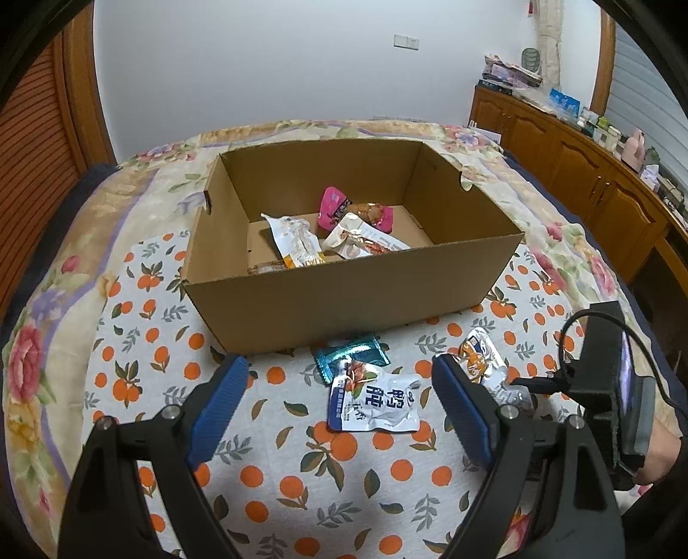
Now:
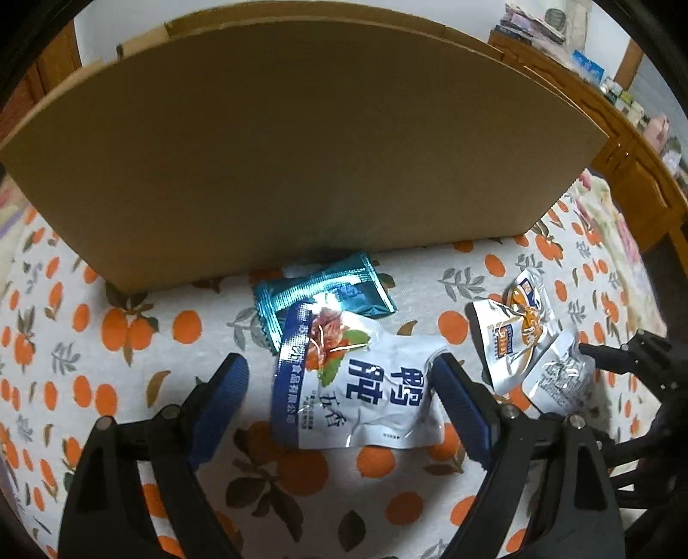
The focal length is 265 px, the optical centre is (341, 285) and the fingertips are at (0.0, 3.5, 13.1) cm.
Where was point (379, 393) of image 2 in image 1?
[381, 402]
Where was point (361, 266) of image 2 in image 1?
[370, 340]
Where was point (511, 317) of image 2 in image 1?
[460, 360]
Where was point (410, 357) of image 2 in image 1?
[398, 385]
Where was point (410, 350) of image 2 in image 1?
[398, 381]
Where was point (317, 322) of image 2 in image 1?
[350, 368]
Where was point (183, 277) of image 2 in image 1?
[270, 348]
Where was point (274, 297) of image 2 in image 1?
[326, 356]
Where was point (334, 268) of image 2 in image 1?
[356, 341]
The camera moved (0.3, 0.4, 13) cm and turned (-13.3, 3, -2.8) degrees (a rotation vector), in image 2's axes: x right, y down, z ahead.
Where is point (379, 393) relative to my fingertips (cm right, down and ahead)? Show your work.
Same point in image 1: (381, 402)
Lens distortion: too large to triangulate
Depth: about 10.8 cm
Right of the camera: about 1.7 cm
Down from the camera: about 4.7 cm
From the fingertips = (right, down, depth) - fingertips = (1.7, 4.7, 10.8) - (0.0, 3.5, 13.1) = (1.7, 1.2, -2.3) cm
Between the fingers? maybe
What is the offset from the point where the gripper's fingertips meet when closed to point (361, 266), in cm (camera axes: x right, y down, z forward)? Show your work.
Same point in image 1: (370, 340)
Lens distortion: too large to triangulate
Depth: about 14.5 cm
Right of the camera = (x - centre x) * depth / focal length = (361 - 341) * 14.5 / 265 = 1.1 cm
Down from the camera = (y - centre y) * depth / focal length = (266 - 285) * 14.5 / 265 = -1.0 cm
From the fingertips = (right, down, depth) - fingertips = (1.1, -1.0, 14.5) - (0.0, 3.5, 13.1) = (1.1, -4.5, 1.4) cm
Between the fingers? no
